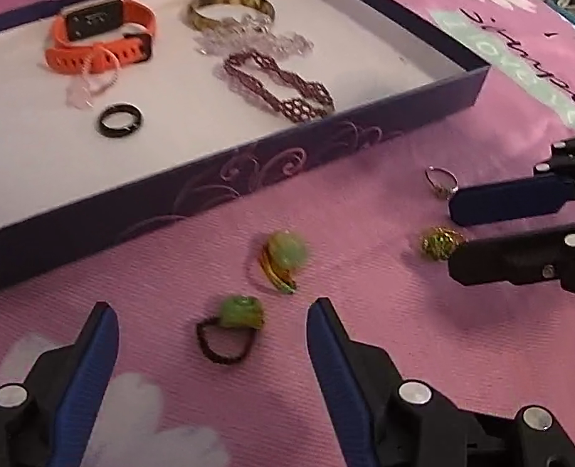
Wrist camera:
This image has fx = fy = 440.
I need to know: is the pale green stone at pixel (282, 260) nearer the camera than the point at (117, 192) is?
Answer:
no
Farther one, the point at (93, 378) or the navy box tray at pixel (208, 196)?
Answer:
the navy box tray at pixel (208, 196)
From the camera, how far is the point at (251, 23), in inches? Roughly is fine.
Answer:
10 in
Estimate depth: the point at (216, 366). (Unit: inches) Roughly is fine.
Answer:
5 in
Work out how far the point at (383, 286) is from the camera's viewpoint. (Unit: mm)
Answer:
167 mm
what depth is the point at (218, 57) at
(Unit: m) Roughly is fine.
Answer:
0.24 m
